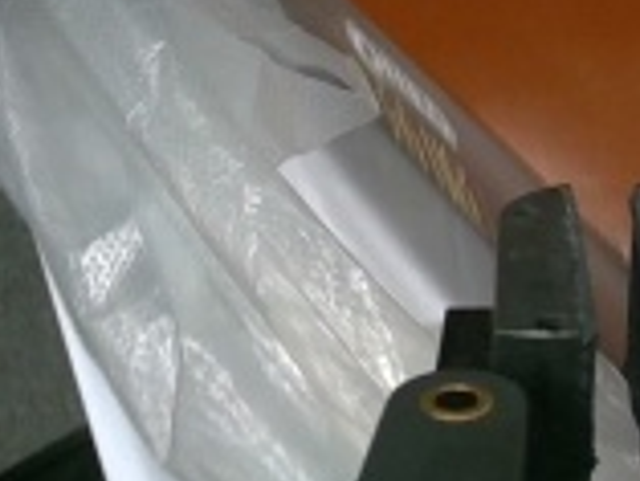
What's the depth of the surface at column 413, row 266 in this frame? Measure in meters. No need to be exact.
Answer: 0.19m
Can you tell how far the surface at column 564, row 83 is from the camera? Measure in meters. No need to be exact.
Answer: 0.14m
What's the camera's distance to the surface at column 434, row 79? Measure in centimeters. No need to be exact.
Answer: 15cm
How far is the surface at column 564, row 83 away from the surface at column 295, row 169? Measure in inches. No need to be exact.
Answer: 3in
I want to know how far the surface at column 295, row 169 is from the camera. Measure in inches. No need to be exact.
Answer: 8in
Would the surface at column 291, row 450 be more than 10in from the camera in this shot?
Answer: no
